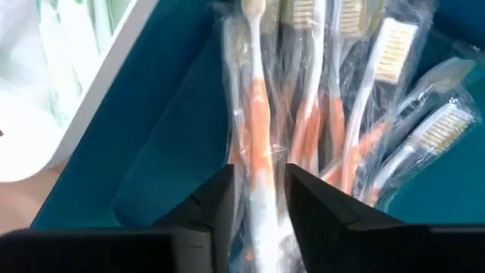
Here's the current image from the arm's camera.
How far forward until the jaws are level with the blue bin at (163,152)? roughly 6.3 centimetres
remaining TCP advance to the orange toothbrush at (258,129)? roughly 2.4 centimetres
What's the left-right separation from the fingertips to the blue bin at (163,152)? left by 6.6 centimetres
